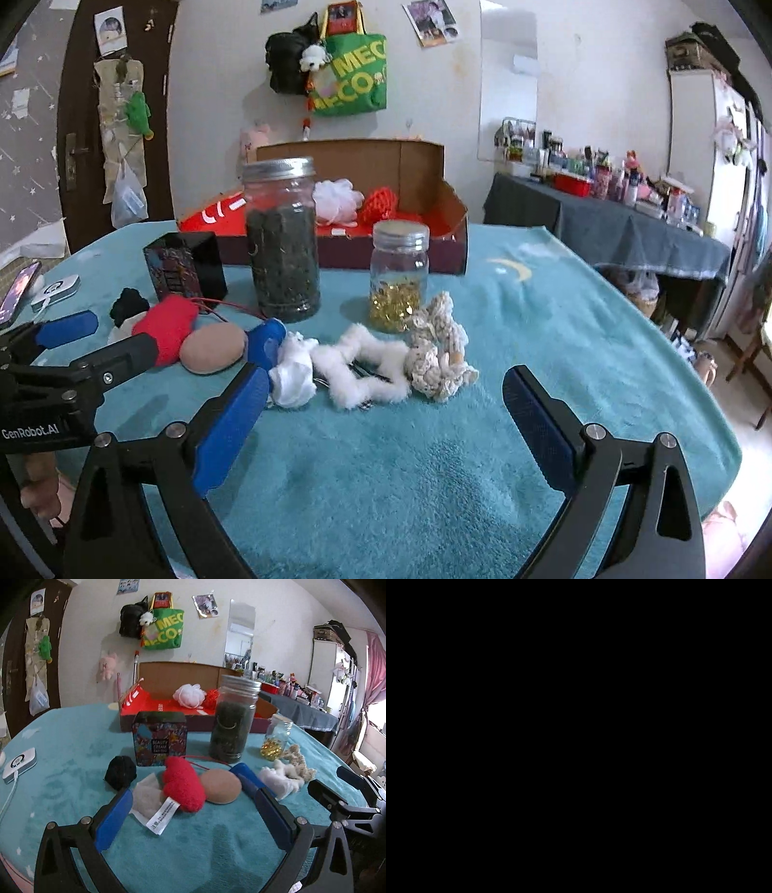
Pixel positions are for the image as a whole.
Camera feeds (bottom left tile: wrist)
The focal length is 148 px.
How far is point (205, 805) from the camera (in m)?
0.15
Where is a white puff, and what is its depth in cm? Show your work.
Pixel: (189, 695)
Endpoints: (180, 686), (200, 705)
Span in the image = √((200 - 180)² + (705 - 686)²) = 28 px
Actual span ≈ 8.1 cm
Distance from the camera = focal length × actual span / span in the image = 148 × 8.1 / 28 = 42.8 cm
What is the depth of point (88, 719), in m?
0.31
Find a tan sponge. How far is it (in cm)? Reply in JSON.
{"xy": [220, 785], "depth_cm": 16.5}
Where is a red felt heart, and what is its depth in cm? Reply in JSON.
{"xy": [184, 786], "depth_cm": 13.5}
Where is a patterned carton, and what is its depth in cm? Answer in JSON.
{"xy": [160, 738], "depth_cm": 17.8}
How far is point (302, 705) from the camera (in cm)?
88.4
